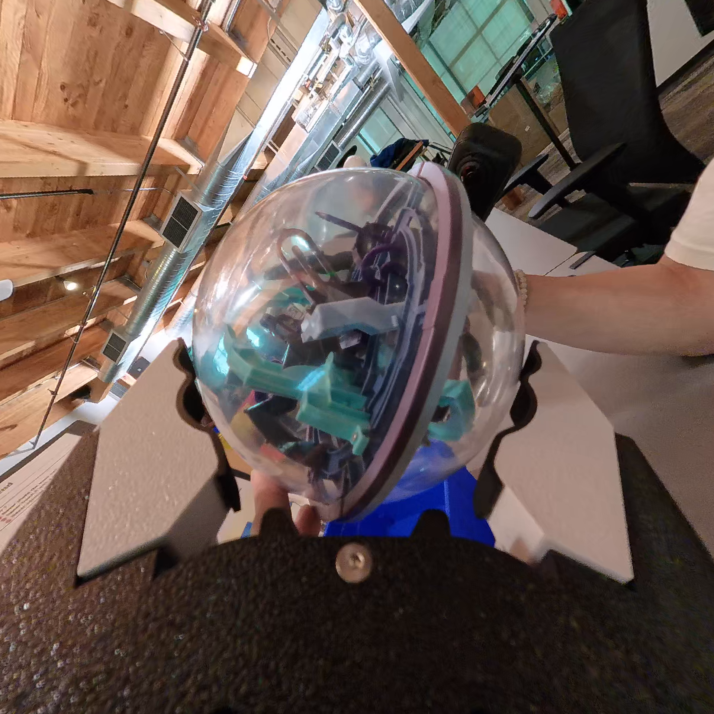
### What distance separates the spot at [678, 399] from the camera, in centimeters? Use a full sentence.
The spot at [678, 399] appears at a camera distance of 30.6 cm.

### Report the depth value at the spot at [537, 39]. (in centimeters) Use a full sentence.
Along the camera's viewing axis, the spot at [537, 39] is 115.9 cm out.

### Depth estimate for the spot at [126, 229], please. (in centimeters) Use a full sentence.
The camera is separated from the spot at [126, 229] by 395.8 cm.

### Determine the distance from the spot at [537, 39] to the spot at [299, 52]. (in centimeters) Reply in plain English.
Straight-line distance, the spot at [537, 39] to the spot at [299, 52]: 260.8 cm.

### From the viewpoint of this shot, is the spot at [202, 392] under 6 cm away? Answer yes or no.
no

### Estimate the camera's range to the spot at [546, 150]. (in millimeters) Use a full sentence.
The camera sees the spot at [546, 150] at a depth of 4188 mm.

